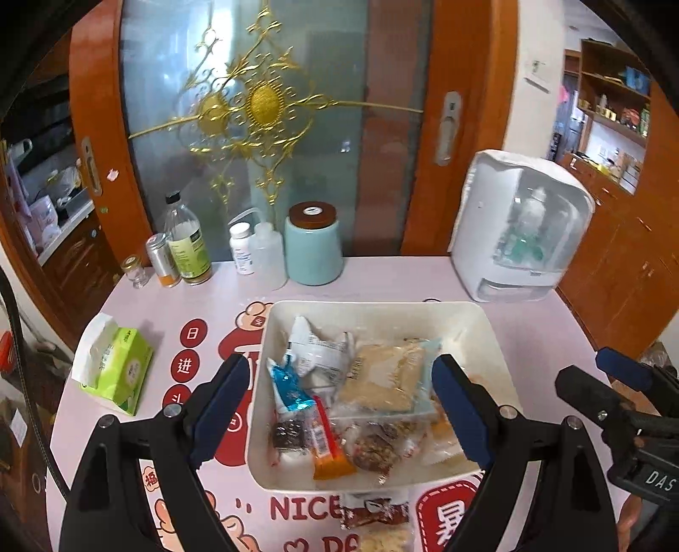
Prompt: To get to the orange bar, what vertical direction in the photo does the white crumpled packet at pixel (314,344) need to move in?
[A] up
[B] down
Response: B

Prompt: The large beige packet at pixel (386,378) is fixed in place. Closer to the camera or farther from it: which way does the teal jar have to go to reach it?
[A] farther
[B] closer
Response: B

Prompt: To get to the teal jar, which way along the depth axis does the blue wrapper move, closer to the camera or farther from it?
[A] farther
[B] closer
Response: A

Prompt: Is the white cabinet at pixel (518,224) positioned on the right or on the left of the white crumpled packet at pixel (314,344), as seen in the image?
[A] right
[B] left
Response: A

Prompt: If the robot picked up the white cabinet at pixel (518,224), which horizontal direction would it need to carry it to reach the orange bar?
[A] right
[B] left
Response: B

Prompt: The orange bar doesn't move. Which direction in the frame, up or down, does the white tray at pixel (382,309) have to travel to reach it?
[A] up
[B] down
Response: B

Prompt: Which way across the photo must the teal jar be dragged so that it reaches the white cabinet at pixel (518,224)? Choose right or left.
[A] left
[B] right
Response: B

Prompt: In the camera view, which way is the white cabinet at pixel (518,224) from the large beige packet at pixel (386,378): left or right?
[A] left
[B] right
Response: B

